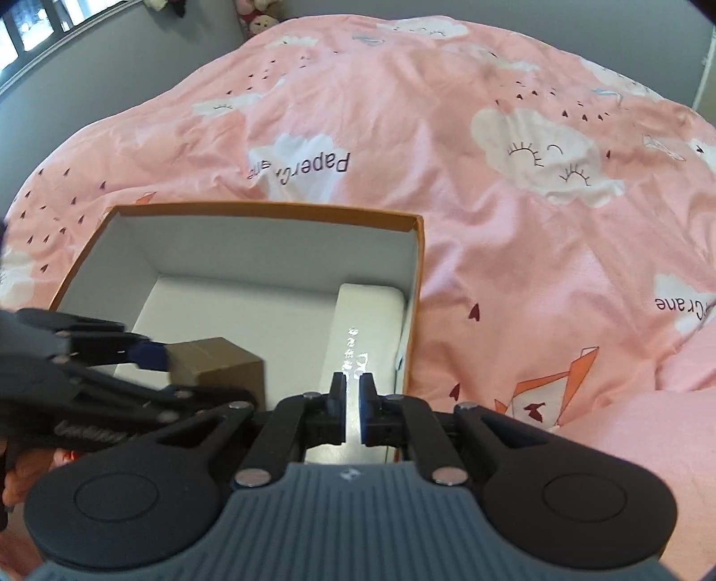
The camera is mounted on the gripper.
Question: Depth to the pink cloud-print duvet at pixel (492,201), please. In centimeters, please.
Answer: 31.2 cm

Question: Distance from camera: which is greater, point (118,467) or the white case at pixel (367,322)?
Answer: the white case at pixel (367,322)

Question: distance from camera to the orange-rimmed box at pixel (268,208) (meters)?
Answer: 0.252 m

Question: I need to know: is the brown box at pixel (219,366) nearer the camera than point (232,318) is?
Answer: yep

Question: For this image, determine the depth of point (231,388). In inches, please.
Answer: 6.9 in

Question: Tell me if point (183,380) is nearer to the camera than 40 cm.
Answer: yep

